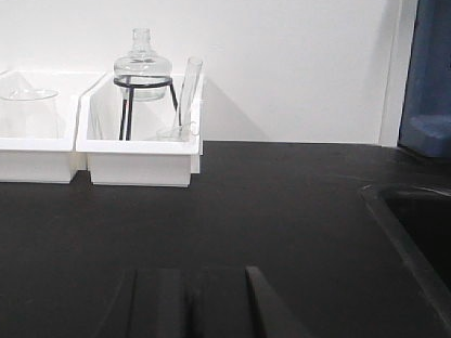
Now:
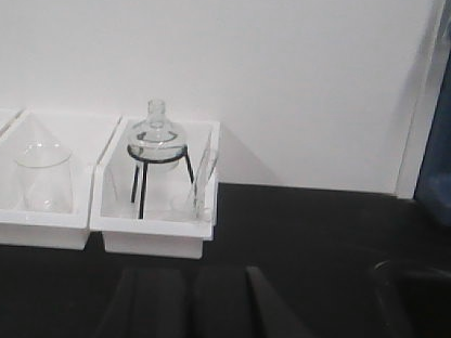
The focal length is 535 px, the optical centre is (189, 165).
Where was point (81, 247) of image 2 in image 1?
[68, 180]
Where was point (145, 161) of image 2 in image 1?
[131, 87]
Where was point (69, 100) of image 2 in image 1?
[56, 58]
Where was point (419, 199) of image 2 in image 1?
[403, 145]
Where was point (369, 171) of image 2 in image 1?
[352, 121]
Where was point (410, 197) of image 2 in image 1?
[394, 145]
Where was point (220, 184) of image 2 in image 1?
[207, 141]
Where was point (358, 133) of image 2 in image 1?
[339, 81]
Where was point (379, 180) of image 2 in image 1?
[363, 130]
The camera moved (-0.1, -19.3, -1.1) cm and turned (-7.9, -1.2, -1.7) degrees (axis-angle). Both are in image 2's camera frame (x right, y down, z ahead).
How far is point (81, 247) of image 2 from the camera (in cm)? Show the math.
In image 1: (68, 180)
Lens distortion: small
Corrected for the turn = (68, 180) rotated by (7.9, 1.2, 1.7) degrees = (80, 103)
Parallax in y = 103 - 247 = -144 px
Pixels from centre = 103 - 165 = -62 px
Depth = (focal length × move down - pixels from centre × move ahead) / parallax = (535 × (-19.3) - (-62) × (-1.1)) / (-144) = (-10325.5 - 68.2) / (-144) = -10393.7 / (-144) = 72.2 cm
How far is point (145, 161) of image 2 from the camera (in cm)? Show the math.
In image 1: (131, 87)
Lens distortion: small
Corrected for the turn = (131, 87) rotated by (7.9, 1.2, 1.7) degrees = (144, 8)
Parallax in y = 8 - 161 = -153 px
Pixels from centre = 8 - 165 = -157 px
Depth = (focal length × move down - pixels from centre × move ahead) / parallax = (535 × (-19.3) - (-157) × (-1.1)) / (-153) = (-10325.5 - 172.7) / (-153) = -10498.2 / (-153) = 68.6 cm
